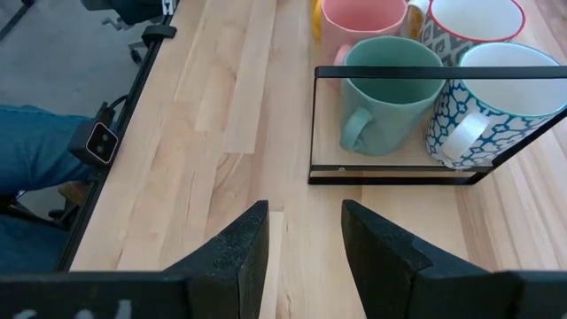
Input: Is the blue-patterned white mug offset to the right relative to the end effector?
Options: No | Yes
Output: Yes
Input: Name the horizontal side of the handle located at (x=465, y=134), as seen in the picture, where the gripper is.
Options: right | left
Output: left
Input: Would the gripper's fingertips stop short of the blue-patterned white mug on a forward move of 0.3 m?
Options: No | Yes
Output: No
